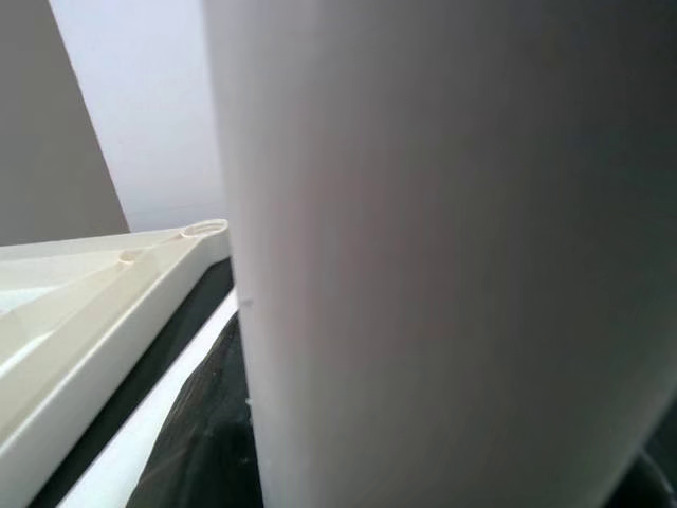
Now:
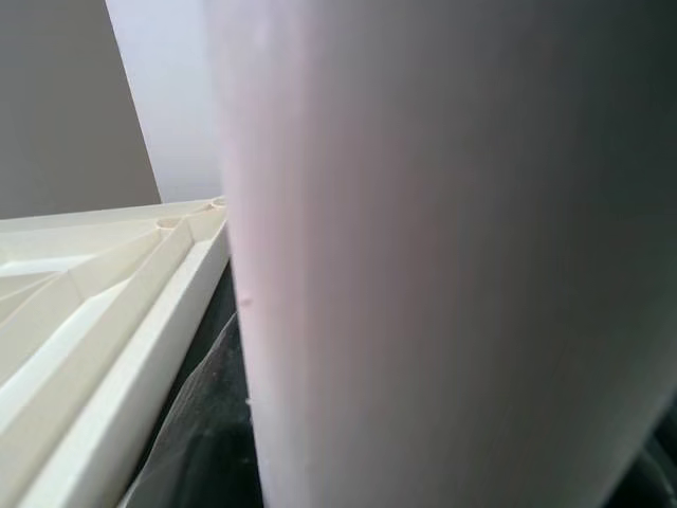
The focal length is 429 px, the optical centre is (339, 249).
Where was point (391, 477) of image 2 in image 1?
out of view
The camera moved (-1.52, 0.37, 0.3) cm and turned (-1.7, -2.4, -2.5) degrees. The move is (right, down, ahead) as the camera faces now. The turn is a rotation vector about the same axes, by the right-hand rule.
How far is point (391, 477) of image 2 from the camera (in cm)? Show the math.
In image 1: out of view, so can't triangulate
Depth by eye ≈ 5.8 cm
